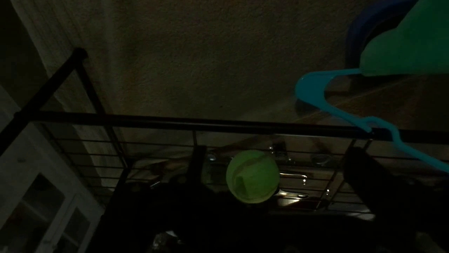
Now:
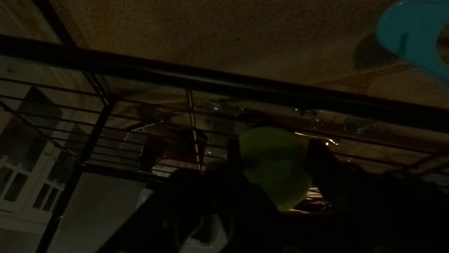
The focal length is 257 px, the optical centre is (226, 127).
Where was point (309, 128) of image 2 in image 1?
[286, 168]
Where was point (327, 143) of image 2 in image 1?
[303, 179]
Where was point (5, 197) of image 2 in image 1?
out of view
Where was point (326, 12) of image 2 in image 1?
[272, 84]
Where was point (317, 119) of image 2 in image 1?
[289, 159]
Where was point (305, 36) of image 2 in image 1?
[263, 99]
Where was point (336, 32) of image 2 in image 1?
[281, 95]
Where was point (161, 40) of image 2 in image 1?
[169, 113]
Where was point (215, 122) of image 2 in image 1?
[212, 172]
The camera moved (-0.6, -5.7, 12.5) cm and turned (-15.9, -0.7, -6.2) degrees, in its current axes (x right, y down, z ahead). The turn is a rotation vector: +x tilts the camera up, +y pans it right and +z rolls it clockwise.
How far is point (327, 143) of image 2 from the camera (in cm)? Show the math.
Same point in image 1: (303, 179)
Lens distortion: small
Corrected for the turn = (303, 179) rotated by (15.9, 0.7, 6.2) degrees = (303, 115)
Parallax in y = 115 - 143 = -28 px
Pixels from centre = 115 - 127 = -12 px
Depth = (focal length · move down - pixels from centre · move ahead) / parallax = (257 · (-5.7) - (-12) · 12.5) / (-28) = (-1464.9 - (-150)) / (-28) = -1314.9 / (-28) = 47.0 cm
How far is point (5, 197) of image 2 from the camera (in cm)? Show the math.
Same point in image 1: out of view, so can't triangulate
Estimated depth ≈ 179.8 cm
